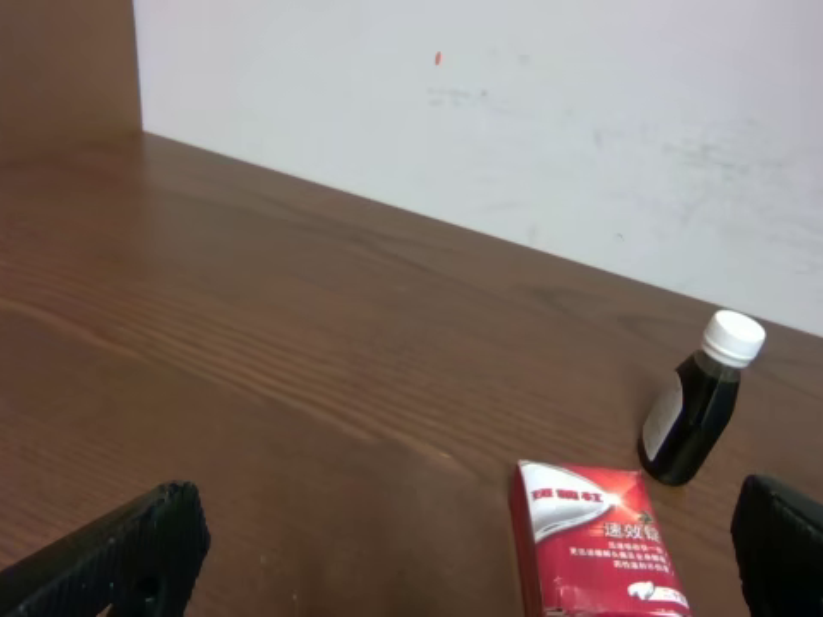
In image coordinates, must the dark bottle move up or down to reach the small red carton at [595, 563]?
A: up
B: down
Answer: B
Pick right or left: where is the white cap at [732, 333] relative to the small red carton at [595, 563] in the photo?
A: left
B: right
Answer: B
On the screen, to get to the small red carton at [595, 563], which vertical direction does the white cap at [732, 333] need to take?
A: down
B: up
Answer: A
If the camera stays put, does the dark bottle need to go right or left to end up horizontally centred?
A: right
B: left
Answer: B
